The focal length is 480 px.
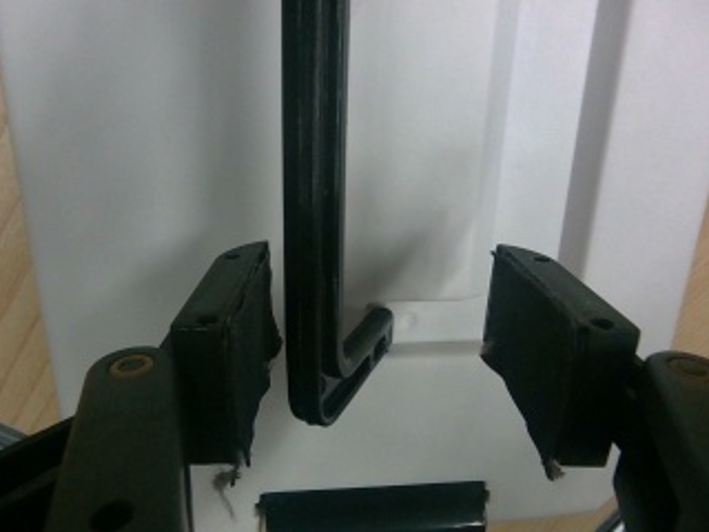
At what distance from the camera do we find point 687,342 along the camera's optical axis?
6.89 inches

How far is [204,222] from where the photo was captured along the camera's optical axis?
0.395ft

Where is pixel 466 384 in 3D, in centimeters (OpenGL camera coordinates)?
(3.2, -3.4, -14.0)

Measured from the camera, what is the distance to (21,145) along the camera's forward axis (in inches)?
4.29

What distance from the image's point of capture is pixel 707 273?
0.168 meters

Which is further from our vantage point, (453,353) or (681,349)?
(681,349)

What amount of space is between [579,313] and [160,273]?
97 millimetres

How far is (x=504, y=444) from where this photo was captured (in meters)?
0.147

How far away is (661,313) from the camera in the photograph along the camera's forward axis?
139 mm

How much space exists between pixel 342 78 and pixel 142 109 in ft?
0.208

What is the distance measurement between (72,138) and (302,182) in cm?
7.2

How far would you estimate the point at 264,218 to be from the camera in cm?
11.4

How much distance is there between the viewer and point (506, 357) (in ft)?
0.320

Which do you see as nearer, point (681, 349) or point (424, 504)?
point (424, 504)

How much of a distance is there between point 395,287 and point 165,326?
0.198 ft

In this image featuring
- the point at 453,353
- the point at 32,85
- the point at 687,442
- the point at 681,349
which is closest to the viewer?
the point at 687,442

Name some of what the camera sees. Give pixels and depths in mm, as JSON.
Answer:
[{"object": "handle", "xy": [317, 200], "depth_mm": 73}]

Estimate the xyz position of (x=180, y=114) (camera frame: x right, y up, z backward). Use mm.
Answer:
(-41, 36, -113)
